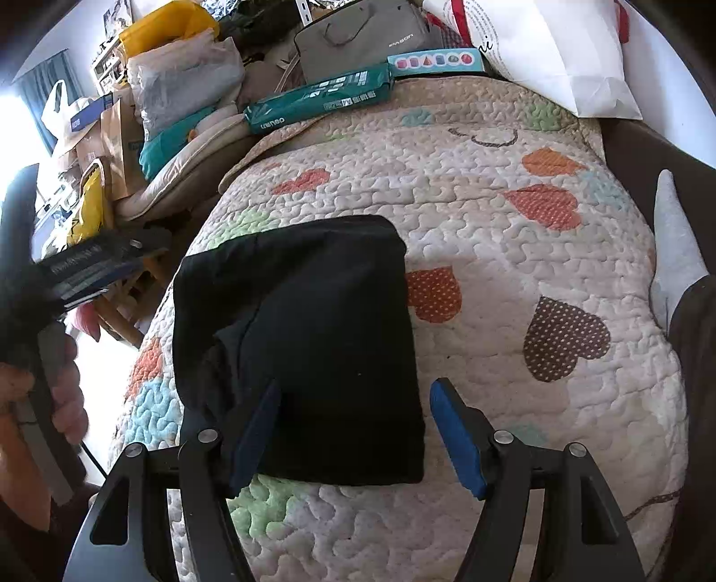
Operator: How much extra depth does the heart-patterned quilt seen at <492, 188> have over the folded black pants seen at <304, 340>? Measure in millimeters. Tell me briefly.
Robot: About 126 mm.
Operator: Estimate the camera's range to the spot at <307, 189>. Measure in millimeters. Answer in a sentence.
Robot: The camera is 351 mm from the spot at <307, 189>.
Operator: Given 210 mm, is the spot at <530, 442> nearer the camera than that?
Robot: yes
